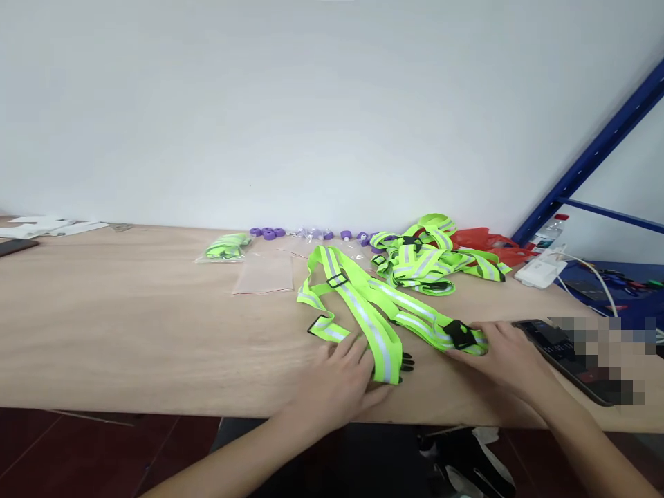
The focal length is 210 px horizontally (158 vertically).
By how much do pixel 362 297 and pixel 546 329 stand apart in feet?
1.24

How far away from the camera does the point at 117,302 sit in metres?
0.43

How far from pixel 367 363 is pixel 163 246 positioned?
673 millimetres

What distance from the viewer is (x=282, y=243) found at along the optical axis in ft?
2.24

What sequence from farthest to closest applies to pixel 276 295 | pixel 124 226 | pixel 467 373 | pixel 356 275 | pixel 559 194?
pixel 124 226 > pixel 559 194 > pixel 356 275 > pixel 276 295 > pixel 467 373

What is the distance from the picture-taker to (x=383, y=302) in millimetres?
455

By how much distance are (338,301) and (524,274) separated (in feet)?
1.77

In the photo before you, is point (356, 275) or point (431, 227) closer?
point (356, 275)

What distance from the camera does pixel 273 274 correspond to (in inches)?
21.11

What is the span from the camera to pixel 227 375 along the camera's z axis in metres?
0.33

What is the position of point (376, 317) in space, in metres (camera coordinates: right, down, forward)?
(0.085, 0.174, 0.408)

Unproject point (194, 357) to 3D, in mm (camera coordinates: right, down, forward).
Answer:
(-220, 232, 351)

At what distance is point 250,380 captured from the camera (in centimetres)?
32.0

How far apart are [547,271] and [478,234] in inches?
8.81

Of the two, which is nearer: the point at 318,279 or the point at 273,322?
the point at 273,322

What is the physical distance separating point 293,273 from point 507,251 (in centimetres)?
64.6

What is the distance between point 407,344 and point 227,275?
0.43 metres

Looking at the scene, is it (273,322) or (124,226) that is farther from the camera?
(124,226)

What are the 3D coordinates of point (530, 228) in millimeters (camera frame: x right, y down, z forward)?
(675, -90, 713)

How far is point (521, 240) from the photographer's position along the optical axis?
0.75 metres

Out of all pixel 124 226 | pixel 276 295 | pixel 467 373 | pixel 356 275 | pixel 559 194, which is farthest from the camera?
pixel 124 226

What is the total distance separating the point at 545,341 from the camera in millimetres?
405

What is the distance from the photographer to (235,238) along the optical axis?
2.161 feet
